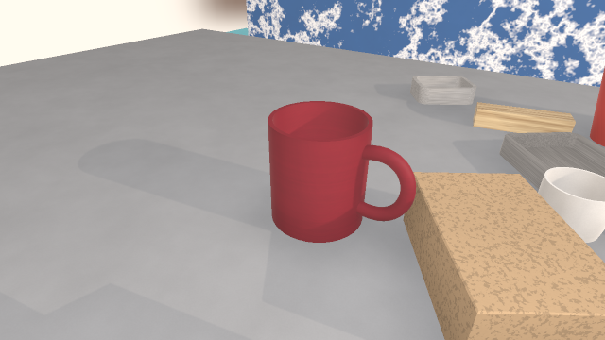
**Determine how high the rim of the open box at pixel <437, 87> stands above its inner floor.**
1.8 cm.

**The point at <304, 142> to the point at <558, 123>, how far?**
33.7 cm.

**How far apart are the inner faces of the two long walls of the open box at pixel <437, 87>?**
5.0 cm.

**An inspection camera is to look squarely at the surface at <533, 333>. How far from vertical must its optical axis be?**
90°.

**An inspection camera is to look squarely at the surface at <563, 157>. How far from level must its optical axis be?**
90°.

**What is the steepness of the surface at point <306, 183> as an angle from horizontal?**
90°.

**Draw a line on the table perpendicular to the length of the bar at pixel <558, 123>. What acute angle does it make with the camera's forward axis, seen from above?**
21°.

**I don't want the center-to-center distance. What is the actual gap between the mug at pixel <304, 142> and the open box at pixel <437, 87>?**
25.9 cm.

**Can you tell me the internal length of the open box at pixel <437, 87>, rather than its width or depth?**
6.8 cm.

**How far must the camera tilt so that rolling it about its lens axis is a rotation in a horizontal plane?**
60°.

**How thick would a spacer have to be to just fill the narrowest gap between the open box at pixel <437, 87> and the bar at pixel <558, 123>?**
5.1 cm.

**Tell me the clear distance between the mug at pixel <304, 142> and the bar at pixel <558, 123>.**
22.4 cm.

